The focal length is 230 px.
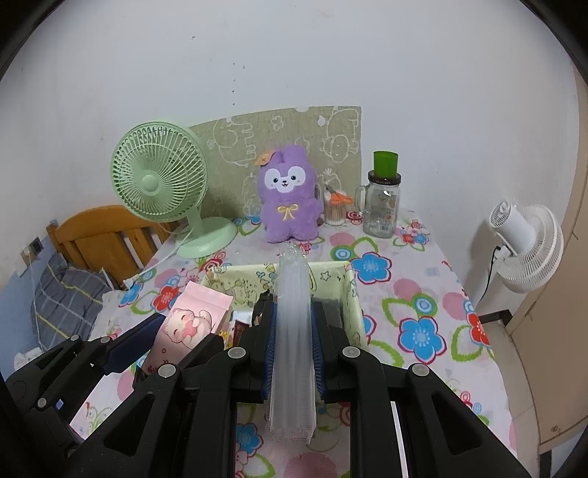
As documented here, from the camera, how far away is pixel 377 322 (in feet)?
1.028

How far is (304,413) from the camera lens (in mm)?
80

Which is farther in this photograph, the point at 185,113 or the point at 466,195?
the point at 466,195

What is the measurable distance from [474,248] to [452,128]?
44.6cm

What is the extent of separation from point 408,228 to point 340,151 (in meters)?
0.253

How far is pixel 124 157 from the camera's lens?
1.029 feet

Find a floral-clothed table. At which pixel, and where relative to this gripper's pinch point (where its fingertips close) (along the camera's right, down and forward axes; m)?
(415, 294), offset (0.211, 0.037, 0.213)

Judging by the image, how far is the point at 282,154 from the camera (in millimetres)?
504

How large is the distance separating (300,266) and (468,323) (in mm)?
324

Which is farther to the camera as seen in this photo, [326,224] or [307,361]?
[326,224]

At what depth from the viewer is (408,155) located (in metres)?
0.493

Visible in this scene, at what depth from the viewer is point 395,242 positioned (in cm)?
46.8

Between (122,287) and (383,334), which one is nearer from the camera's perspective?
(383,334)

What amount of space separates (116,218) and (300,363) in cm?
84.2

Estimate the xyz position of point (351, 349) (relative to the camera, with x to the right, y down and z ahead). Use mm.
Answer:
(22, 37, 79)

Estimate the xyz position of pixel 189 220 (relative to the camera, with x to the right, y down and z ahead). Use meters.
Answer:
(-0.250, -0.078, 0.510)

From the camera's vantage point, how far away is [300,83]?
41.8cm

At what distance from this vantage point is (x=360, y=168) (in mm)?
531
